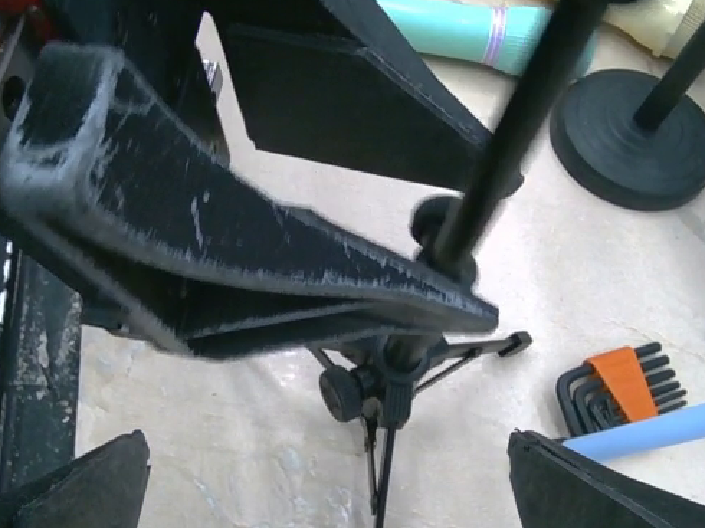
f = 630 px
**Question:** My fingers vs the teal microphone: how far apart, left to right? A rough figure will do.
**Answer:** 10 cm to the right.

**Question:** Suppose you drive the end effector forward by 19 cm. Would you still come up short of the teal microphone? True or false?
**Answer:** True.

